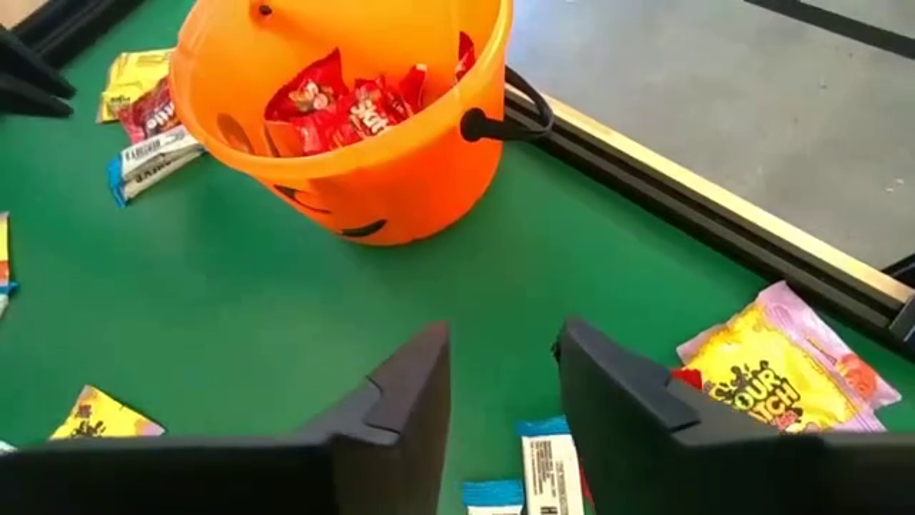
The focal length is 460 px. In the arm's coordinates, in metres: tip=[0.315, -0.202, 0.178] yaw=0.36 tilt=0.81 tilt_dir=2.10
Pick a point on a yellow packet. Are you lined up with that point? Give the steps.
Yellow packet: pixel (103, 419)
Spot straight below the gripper: (536, 417)
Error right in the picture ≈ -0.288 m
Error up in the picture ≈ 0.001 m
Picture right, in the arm's axes = (cos(yaw), sin(yaw)) = (cos(0.36), sin(0.36)) = (0.936, 0.352)
Picture up, in the arm's axes = (-sin(yaw), cos(yaw)) = (-0.352, 0.936)
Move = error right · picture right + error up · picture up = -0.288 · (0.936, 0.352) + 0.001 · (-0.352, 0.936) = (-0.270, -0.100) m
New position = tip + move = (0.315, -0.202) + (-0.270, -0.100) = (0.045, -0.302) m
Length of the move = √((-0.270)² + (-0.100)²) = 0.288 m
Lined up (within 0.02 m)? 0.288 ≥ 0.02, so no
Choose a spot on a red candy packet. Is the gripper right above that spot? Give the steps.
Red candy packet: pixel (147, 119)
Spot straight below the gripper: (536, 417)
Error right in the picture ≈ -0.325 m
Error up in the picture ≈ 0.250 m
Picture right, in the arm's axes = (cos(yaw), sin(yaw)) = (cos(0.36), sin(0.36)) = (0.936, 0.352)
Picture up, in the arm's axes = (-sin(yaw), cos(yaw)) = (-0.352, 0.936)
Move = error right · picture right + error up · picture up = -0.325 · (0.936, 0.352) + 0.250 · (-0.352, 0.936) = (-0.392, 0.120) m
New position = tip + move = (0.315, -0.202) + (-0.392, 0.120) = (-0.077, -0.082) m
Length of the move = √((-0.392)² + 0.120²) = 0.410 m
Lined up (within 0.02 m)? 0.410 ≥ 0.02, so no
